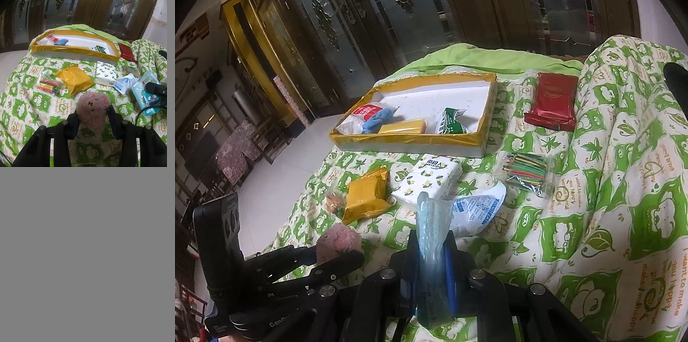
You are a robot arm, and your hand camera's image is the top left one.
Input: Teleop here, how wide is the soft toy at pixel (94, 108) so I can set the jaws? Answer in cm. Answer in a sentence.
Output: Measured across, the soft toy at pixel (94, 108) comes to 4.0 centimeters.
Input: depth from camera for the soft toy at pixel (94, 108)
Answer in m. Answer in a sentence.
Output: Measured from the camera, the soft toy at pixel (94, 108) is 0.095 meters away.
